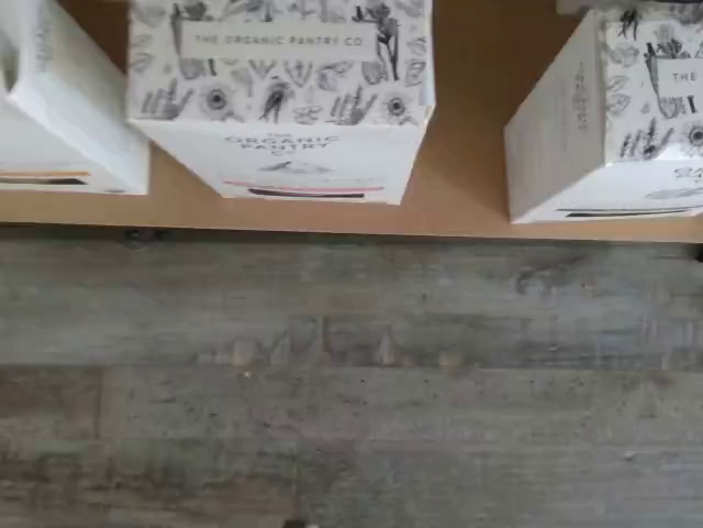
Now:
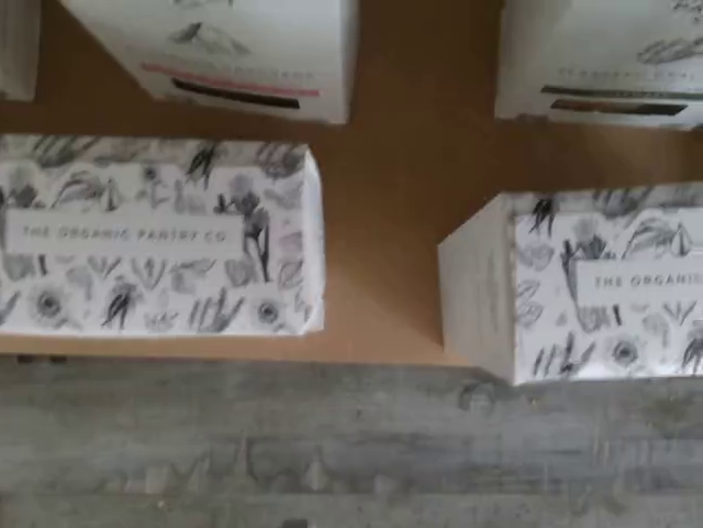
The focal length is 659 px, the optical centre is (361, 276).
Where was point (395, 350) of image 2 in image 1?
[465, 223]
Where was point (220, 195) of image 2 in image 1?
[357, 7]
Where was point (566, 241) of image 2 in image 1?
[648, 43]
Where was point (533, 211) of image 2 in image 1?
[620, 20]
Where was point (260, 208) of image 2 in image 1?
[391, 17]
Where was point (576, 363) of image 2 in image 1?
[656, 145]
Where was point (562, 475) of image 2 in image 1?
[613, 353]
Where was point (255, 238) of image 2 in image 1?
[386, 43]
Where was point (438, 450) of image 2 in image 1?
[498, 329]
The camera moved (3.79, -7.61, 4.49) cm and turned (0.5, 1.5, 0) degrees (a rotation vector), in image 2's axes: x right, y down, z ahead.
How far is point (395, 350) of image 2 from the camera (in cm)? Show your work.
In image 1: (465, 223)
Lens distortion: small
Without the rotation = (465, 223) rotated by (-0.5, -1.5, 0) degrees = (447, 229)
Disparity in y = 229 - 350 = -121 px
Pixels from centre = 229 - 276 = -47 px
Depth = (focal length · move down - pixels from centre · move ahead) / disparity = (659 · (-7.61) - (-47) · 4.49) / (-121) = (-5014.99 - (-211.03)) / (-121) = -4803.96 / (-121) = 39.7 cm
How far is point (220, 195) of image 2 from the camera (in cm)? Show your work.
In image 1: (357, 7)
Lens distortion: small
Without the rotation = (357, 7) rotated by (-0.5, -1.5, 0) degrees = (340, 14)
Disparity in y = 14 - 195 = -181 px
Pixels from centre = 14 - 276 = -262 px
Depth = (focal length · move down - pixels from centre · move ahead) / disparity = (659 · (-7.61) - (-262) · 4.49) / (-181) = (-5014.99 - (-1176.38)) / (-181) = -3838.61 / (-181) = 21.2 cm
